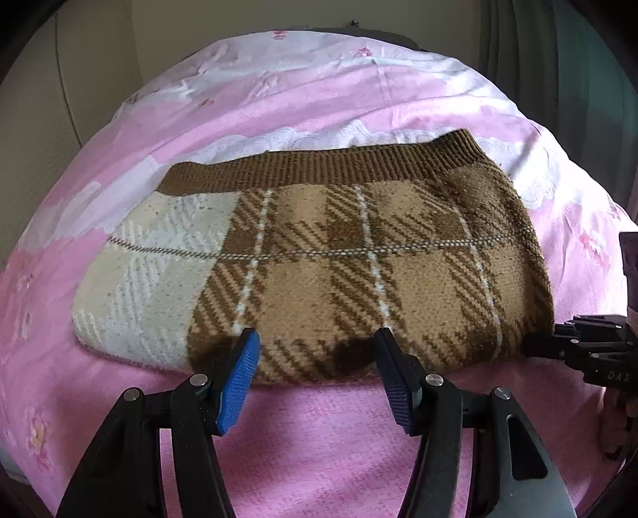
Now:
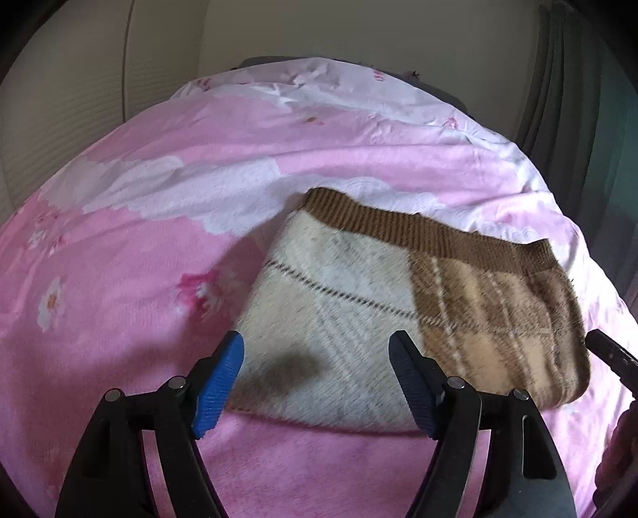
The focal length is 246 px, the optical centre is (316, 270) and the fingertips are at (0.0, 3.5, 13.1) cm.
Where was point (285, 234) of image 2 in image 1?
[130, 215]
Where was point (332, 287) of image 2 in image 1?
[148, 246]
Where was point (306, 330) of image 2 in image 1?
[118, 283]
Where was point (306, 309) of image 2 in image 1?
[121, 268]
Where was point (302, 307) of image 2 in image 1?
[117, 267]
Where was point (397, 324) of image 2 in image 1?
[190, 266]
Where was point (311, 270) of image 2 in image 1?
[139, 237]
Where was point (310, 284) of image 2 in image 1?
[131, 248]
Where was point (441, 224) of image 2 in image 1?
[289, 152]
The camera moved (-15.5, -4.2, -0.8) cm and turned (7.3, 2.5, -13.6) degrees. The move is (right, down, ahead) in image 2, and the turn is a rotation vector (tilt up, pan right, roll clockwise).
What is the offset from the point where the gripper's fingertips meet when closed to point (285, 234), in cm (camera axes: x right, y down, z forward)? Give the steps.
In image 1: (130, 215)
Lens distortion: too large to triangulate
Depth by eye: about 19.8 cm
Right of the camera = (x - centre x) * depth / focal length = (285 - 316) * 19.8 / 246 = -2.5 cm
Down from the camera = (y - centre y) * depth / focal length = (234 - 270) * 19.8 / 246 = -2.9 cm
From the fingertips = (right, down, depth) - fingertips = (-2.5, -2.9, 19.8) - (0.0, 3.5, 13.1) = (-2.5, -6.4, 6.7) cm
Is that point where the fingertips would close? no
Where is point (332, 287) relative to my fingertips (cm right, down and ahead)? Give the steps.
In image 1: (148, 246)
Lens distortion: too large to triangulate
Depth by eye: about 17.7 cm
Right of the camera = (x - centre x) * depth / focal length = (332 - 316) * 17.7 / 246 = 1.2 cm
Down from the camera = (y - centre y) * depth / focal length = (287 - 270) * 17.7 / 246 = 1.2 cm
From the fingertips = (right, down, depth) - fingertips = (1.2, 1.2, 17.7) - (0.0, 3.5, 13.1) = (1.2, -2.3, 4.6) cm
Is that point where the fingertips would close? no
